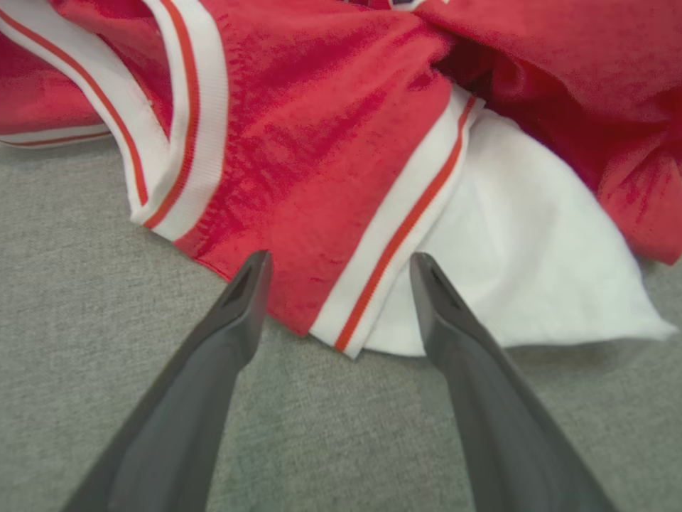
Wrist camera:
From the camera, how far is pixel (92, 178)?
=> 14.9 centimeters
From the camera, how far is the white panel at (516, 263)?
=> 11.4 centimeters
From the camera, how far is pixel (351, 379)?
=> 11.2 centimeters
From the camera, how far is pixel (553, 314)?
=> 10.4 centimeters
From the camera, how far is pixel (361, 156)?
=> 11.7 centimeters
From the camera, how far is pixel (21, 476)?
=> 9.1 centimeters
